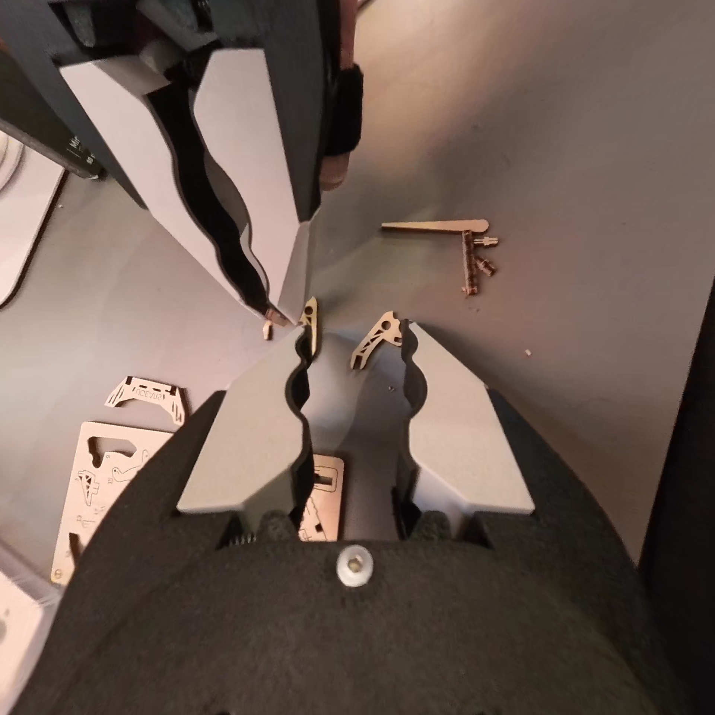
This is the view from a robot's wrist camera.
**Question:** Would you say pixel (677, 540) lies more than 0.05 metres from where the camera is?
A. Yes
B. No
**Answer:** A

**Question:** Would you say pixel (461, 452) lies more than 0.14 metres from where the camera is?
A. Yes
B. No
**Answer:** B

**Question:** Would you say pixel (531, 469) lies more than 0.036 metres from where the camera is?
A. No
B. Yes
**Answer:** B

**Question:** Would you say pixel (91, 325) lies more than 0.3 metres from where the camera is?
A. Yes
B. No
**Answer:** B

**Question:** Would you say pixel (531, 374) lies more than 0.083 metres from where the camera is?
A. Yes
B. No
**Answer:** A

